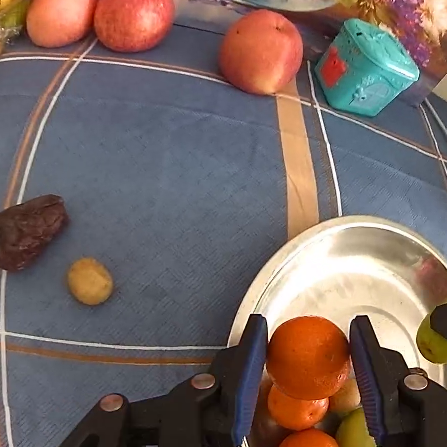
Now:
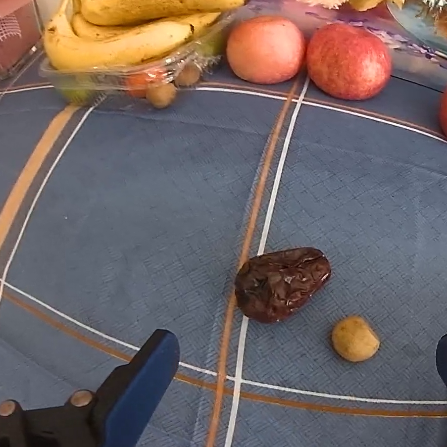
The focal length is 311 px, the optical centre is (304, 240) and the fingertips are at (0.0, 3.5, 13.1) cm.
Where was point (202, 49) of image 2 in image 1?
[2, 22]
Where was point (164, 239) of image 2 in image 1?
out of view
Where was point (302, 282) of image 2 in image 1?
[35, 227]
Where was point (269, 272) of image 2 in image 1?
[6, 220]
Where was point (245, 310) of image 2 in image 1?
out of view
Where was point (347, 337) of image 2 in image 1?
[76, 278]
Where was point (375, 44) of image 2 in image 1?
out of view
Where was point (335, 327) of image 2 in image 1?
[68, 270]
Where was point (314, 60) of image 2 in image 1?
[97, 18]
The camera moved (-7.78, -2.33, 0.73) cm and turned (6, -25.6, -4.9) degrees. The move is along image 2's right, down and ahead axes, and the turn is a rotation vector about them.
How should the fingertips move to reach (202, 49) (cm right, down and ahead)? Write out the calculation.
Match in image 1: (2, 22)
Lens distortion: too large to triangulate
Depth by eye ≈ 21.5 cm
Right of the camera ≈ -8.6 cm
Down from the camera ≈ -16.0 cm
Offset = (right, down, depth) - fingertips = (-8.6, -16.0, 21.5) - (0.0, 3.5, 13.1) = (-8.6, -19.5, 8.4) cm
Between the fingers? no
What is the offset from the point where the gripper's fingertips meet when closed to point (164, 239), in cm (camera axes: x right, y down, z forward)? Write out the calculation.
Match in image 1: out of view, so can't triangulate
Depth by eye ≈ 18.7 cm
Right of the camera ≈ -9.0 cm
Down from the camera ≈ -0.1 cm
Offset = (right, down, depth) - fingertips = (-9.0, -0.1, 18.7) - (0.0, 3.5, 13.1) = (-9.0, -3.6, 5.6) cm
Between the fingers? no
